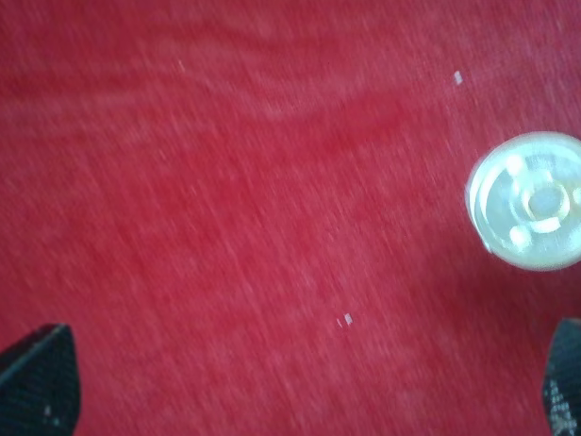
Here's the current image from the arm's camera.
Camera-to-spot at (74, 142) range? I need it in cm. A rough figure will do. 36 cm
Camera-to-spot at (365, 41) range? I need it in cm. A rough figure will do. 32 cm
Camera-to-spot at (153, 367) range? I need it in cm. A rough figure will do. 36 cm
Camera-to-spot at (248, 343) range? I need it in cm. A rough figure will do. 35 cm
